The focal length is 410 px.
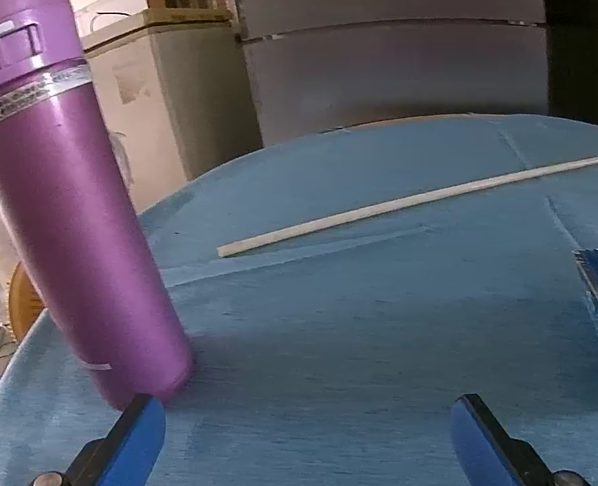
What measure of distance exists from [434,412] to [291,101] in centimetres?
69.1

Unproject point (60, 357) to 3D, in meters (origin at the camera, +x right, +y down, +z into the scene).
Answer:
(-0.169, 0.076, 0.245)

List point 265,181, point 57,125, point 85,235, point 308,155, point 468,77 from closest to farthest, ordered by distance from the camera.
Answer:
point 57,125
point 85,235
point 265,181
point 308,155
point 468,77

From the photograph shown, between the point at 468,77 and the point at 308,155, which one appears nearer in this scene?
the point at 308,155

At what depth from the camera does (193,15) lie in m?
0.964

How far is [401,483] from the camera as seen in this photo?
0.462ft

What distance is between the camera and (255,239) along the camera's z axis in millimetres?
339

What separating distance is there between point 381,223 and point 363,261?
5.6 centimetres

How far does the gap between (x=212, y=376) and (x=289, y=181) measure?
28.2 centimetres

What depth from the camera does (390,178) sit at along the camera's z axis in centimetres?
41.6

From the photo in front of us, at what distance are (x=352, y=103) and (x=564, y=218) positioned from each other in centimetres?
51.7

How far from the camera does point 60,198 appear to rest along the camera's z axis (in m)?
0.145

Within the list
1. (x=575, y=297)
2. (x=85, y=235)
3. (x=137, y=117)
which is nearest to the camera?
(x=85, y=235)

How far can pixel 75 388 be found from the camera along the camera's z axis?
0.218 m

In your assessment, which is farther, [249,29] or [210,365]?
[249,29]

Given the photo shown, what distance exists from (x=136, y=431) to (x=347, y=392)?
0.399 ft

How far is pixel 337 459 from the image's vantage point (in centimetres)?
15.7

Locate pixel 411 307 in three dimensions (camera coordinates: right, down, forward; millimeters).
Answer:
(67, 37, 236)

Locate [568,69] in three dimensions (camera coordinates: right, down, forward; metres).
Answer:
(0.824, -0.566, 0.992)

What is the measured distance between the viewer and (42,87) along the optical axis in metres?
0.126

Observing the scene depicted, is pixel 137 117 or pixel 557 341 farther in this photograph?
pixel 137 117

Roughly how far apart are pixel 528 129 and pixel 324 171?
32.4cm

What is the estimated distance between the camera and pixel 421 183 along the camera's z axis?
0.394 metres
